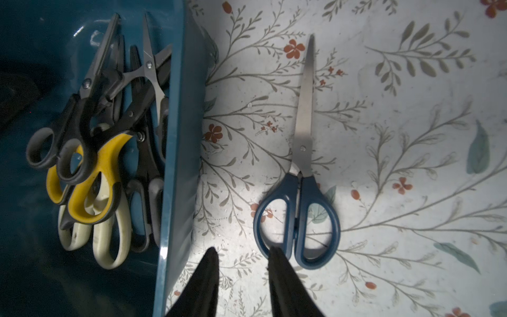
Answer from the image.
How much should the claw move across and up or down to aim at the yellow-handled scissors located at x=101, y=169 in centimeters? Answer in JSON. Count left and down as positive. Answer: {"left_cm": 13, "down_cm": -1}
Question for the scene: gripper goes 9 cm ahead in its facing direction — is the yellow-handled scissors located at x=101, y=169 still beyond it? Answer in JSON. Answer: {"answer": false}
